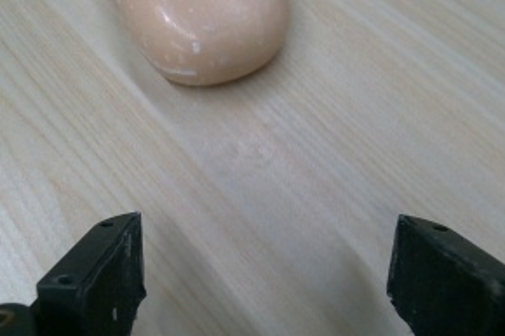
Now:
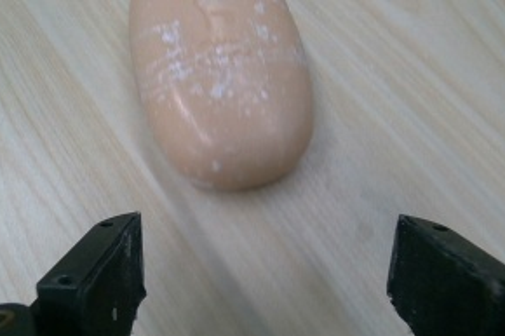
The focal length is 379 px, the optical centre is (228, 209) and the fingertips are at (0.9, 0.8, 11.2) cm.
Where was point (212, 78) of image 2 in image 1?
out of view
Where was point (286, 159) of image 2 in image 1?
[266, 36]
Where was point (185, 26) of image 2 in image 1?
out of view
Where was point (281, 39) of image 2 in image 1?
out of view
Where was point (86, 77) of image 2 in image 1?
[62, 6]
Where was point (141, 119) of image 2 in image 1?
[121, 34]
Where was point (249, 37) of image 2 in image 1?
out of view
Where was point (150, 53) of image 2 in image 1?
out of view
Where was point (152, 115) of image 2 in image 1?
[128, 12]
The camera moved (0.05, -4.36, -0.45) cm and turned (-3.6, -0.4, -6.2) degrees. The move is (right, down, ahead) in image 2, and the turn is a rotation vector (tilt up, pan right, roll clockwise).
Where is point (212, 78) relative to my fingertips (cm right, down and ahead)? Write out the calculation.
In image 1: out of view, so can't triangulate
Depth by eye: about 11.4 cm
Right of the camera = (x - centre x) * depth / focal length = (212 - 228) * 11.4 / 379 = -0.5 cm
Down from the camera = (y - centre y) * depth / focal length = (78 - 209) * 11.4 / 379 = -3.9 cm
Offset = (right, down, depth) - fingertips = (-0.5, -3.9, 11.4) - (0.9, 0.8, 11.2) = (-1.4, -4.7, 0.2) cm
Between the fingers? no
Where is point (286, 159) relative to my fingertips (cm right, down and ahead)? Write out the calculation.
In image 1: (266, 36)
Lens distortion: small
Corrected for the turn = (266, 36) rotated by (3.6, 0.4, 6.2) degrees = (290, 12)
Disparity in y = 12 - 159 = -147 px
Pixels from centre = 12 - 209 = -197 px
Depth = (focal length * move down - pixels from centre * move ahead) / disparity = (379 * (-4.36) - (-197) * (-0.45)) / (-147) = (-1652.44 - 88.65) / (-147) = -1741.09 / (-147) = 11.8 cm
Right of the camera = (x - centre x) * depth / focal length = (286 - 228) * 11.8 / 379 = 1.8 cm
Down from the camera = (y - centre y) * depth / focal length = (159 - 209) * 11.8 / 379 = -1.6 cm
Offset = (right, down, depth) - fingertips = (1.8, -1.6, 11.8) - (0.9, 0.8, 11.2) = (0.9, -2.4, 0.6) cm
Between the fingers? no
